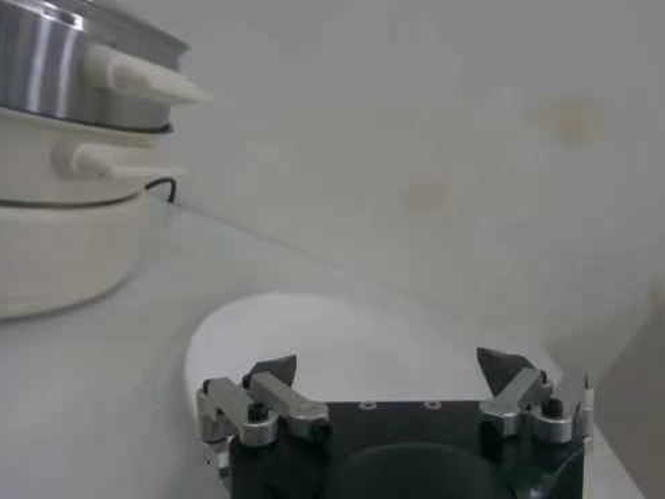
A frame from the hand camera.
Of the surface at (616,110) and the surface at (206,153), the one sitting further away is the surface at (206,153).
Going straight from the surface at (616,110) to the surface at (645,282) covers 25.3 centimetres.
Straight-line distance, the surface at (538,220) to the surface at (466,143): 15.4 centimetres.
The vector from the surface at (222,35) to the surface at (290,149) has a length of 18.8 centimetres.
